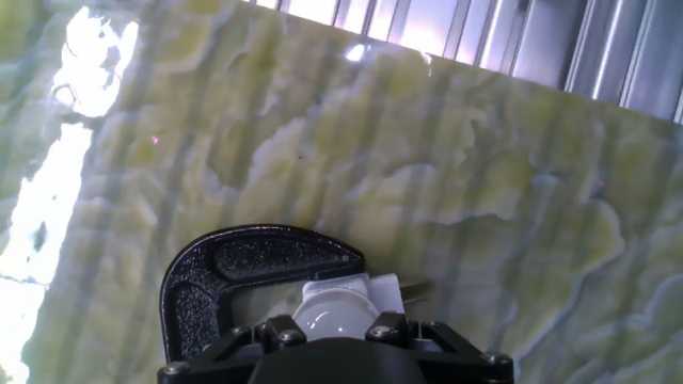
what is distance between point [319, 282] and point [548, 235]
Report lengths in centimeters. A rough figure will do. Don't use digits.
Answer: Sixteen centimetres
What is the depth value of point [568, 354]? Report lengths in centimeters. A rough figure will do. Don't use digits.
Answer: Thirty-three centimetres
How much is the distance from point [628, 339] to point [470, 123]? Report lengths in centimeters. A rough figure will do. Don't use digits.
Answer: Eighteen centimetres
depth of point [201, 194]
Report lengths in centimeters. A rough figure will do. Don't use digits.
Answer: Thirty-three centimetres
I'm checking: point [548, 235] further than 10 centimetres from the camera?
Answer: Yes
From where this photo was taken, how far away is point [628, 339]? Report lengths in centimeters. A rough figure will do. Don't use digits.
Answer: Thirty-three centimetres
Find the distance between point [615, 34] and the camera. Report lengths in centimeters. A rough figure will do. Don't use digits.
Answer: Thirty-three centimetres
